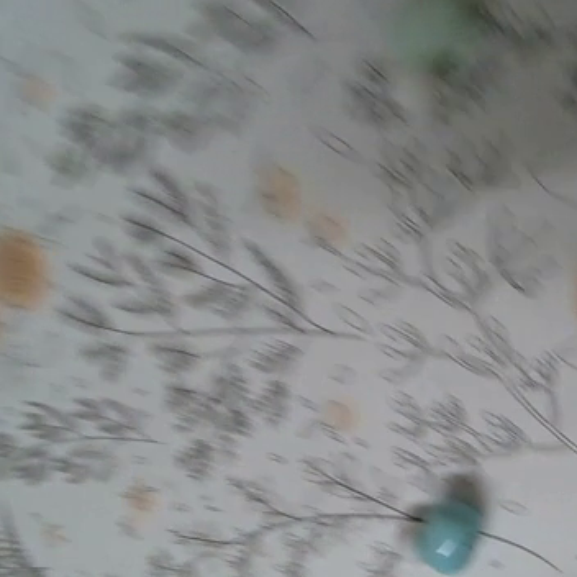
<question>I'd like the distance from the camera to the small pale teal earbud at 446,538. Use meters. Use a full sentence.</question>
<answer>The small pale teal earbud at 446,538 lies at roughly 0.176 m from the camera.</answer>
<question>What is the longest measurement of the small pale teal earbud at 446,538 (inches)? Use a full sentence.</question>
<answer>The longest measurement of the small pale teal earbud at 446,538 is around 0.8 in.</answer>
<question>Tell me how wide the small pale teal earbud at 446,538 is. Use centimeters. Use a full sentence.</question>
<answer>A gripper closing on the small pale teal earbud at 446,538 needs an opening of about 1.4 cm.</answer>
